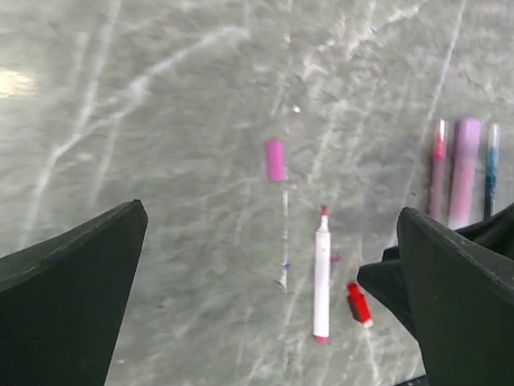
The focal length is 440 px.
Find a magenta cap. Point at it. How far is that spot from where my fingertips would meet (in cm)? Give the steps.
Where the fingertips would meet: at (271, 215), depth ≈ 14.9 cm
Magenta cap: at (273, 146), depth ≈ 33.4 cm
Forward = object depth - fingertip depth = 33.4 - 14.9 = 18.5 cm
Right of the fingertips ≈ -0.5 cm
Down from the fingertips ≈ -3.0 cm
Straight-line distance = √(forward² + right² + down²) = √(18.5² + (-0.5)² + (-3.0)²) = 18.7 cm
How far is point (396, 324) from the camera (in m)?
0.41
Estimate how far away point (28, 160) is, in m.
0.26
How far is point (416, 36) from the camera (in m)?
0.41
